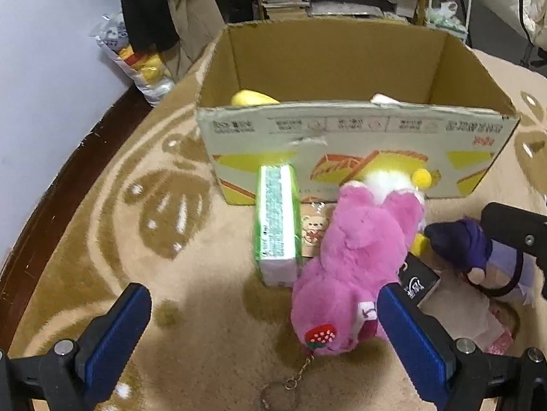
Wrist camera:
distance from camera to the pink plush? 6.1 inches.
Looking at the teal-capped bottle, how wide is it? I don't see a teal-capped bottle.
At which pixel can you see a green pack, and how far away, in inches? <276, 223>, 7.1 inches
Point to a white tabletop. I can't spot any white tabletop.
